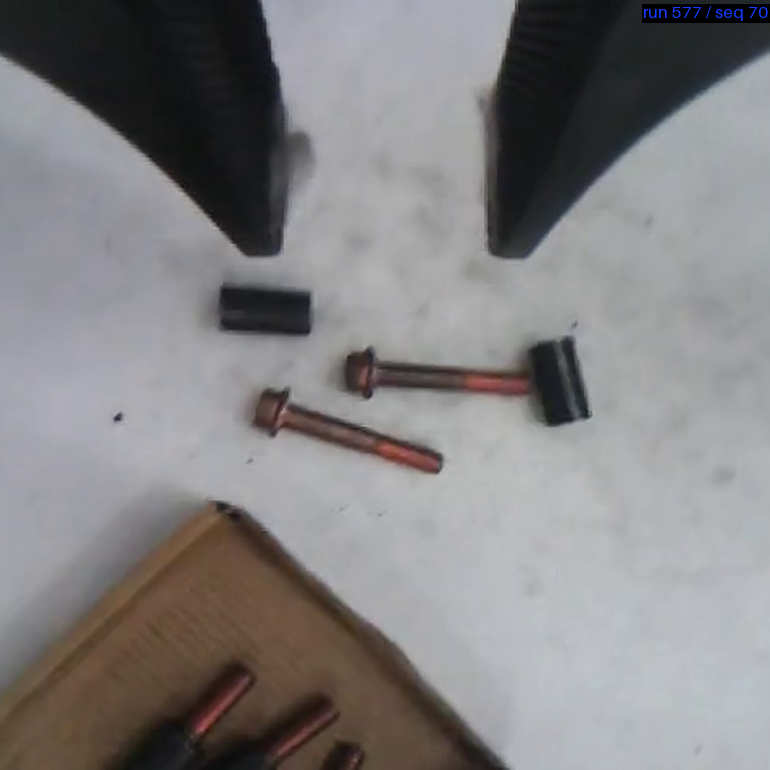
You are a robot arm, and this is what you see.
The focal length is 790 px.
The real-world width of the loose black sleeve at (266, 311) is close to 1.7 centimetres.
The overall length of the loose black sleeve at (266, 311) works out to 3.3 centimetres.
